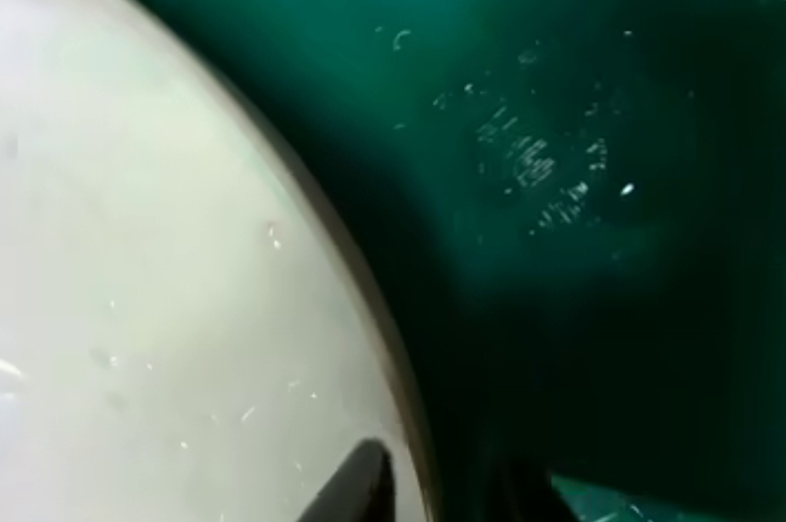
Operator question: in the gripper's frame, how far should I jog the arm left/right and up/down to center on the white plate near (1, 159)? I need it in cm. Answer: left: 7.2 centimetres; up: 3.0 centimetres
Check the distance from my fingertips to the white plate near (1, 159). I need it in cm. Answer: 8.8 centimetres
